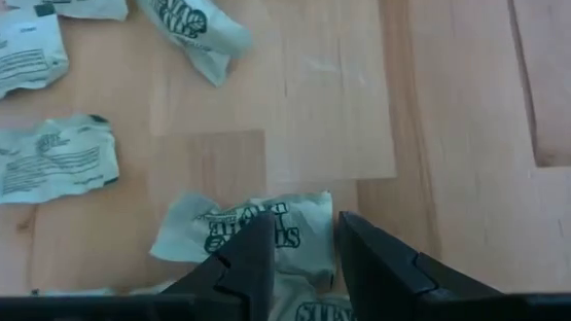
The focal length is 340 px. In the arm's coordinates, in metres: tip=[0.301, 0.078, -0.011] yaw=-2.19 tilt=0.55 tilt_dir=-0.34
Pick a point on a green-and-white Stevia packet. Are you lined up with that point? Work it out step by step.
Green-and-white Stevia packet: at (10, 59)
Where the gripper would land: (315, 230)
Offset right in the image ~ -0.111 m
Offset up in the image ~ 0.062 m
Image right, in the arm's axes = (cos(yaw), sin(yaw)) = (cos(-2.19), sin(-2.19)) = (-0.580, -0.814)
Image up, in the arm's axes = (-sin(yaw), cos(yaw)) = (0.814, -0.580)
Move = offset right * image right + offset up * image up = -0.111 * (-0.580, -0.814) + 0.062 * (0.814, -0.580) = (0.115, 0.054) m
New position = tip + move = (0.301, 0.078) + (0.115, 0.054) = (0.416, 0.132) m
Length of the move = sqrt(0.115**2 + 0.054**2) = 0.127 m
Lined up (within 0.02 m)? 0.127 >= 0.02, so no
